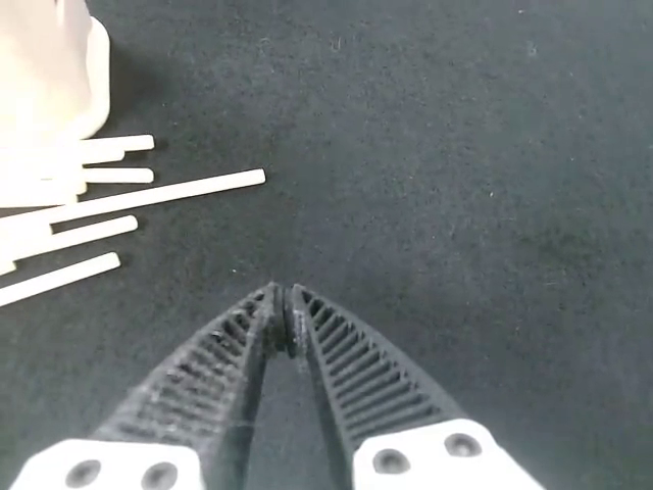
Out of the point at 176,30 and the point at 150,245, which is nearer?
the point at 150,245

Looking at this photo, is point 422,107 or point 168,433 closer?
point 168,433

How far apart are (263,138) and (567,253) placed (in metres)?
0.14

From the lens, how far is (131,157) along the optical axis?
7.40 inches

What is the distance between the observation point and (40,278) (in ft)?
0.55

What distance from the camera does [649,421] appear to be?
17.4 cm

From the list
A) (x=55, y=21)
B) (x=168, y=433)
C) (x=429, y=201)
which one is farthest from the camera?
(x=429, y=201)

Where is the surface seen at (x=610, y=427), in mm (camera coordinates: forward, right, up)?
(171, 107, -70)

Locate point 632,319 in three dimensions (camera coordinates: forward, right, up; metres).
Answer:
(0.188, 0.126, -0.032)

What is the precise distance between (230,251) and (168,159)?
0.05 metres

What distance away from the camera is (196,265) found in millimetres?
176

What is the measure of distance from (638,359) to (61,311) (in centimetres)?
21.8

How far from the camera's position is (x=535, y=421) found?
169 mm

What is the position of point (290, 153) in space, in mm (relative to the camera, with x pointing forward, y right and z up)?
(198, -13, 36)

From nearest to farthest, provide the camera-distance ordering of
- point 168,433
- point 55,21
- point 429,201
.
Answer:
1. point 168,433
2. point 55,21
3. point 429,201

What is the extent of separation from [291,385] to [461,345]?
0.216ft

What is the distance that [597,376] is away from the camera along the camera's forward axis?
178mm

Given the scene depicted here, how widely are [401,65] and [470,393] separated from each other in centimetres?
14.9

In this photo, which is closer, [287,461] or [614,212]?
[287,461]

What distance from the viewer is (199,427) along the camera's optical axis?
0.08 metres

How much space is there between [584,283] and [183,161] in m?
0.17

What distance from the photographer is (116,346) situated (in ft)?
0.53

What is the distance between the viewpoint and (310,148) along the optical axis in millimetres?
200
